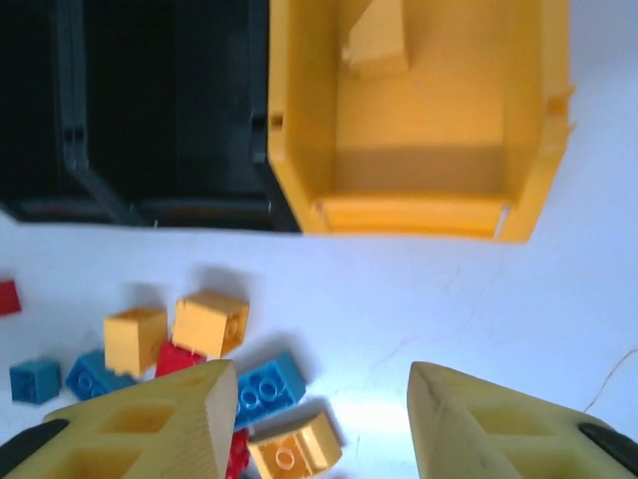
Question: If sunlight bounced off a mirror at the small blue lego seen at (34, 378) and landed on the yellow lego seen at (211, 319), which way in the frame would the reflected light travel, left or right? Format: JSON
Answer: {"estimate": "right"}

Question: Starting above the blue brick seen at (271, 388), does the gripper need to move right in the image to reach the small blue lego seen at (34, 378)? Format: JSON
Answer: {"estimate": "no"}

